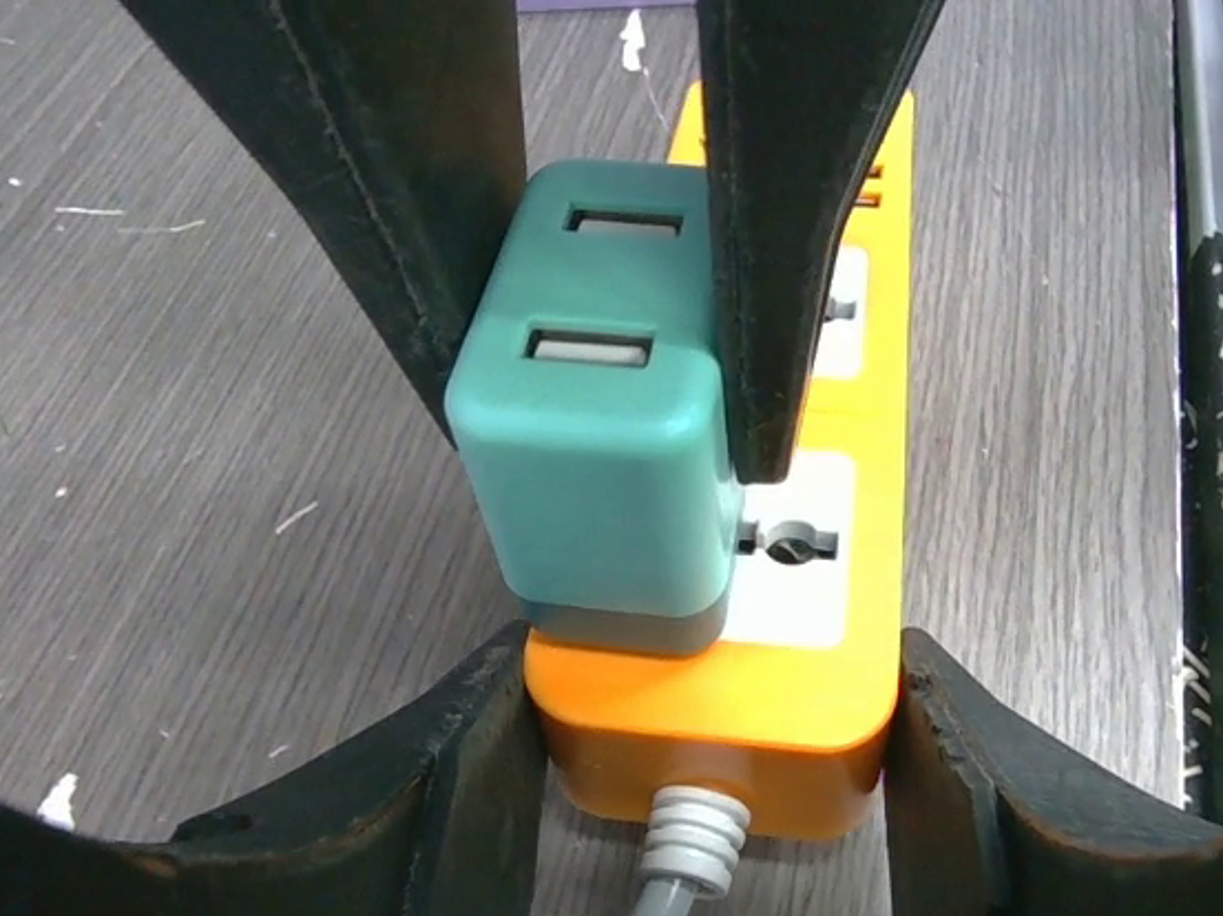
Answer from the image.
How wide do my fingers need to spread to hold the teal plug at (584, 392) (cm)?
2.5 cm

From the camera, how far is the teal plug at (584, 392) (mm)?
88 mm

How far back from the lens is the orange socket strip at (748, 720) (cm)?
11.7 cm

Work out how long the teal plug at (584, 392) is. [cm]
5.6 cm

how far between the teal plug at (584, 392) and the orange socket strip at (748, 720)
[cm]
4.9 cm

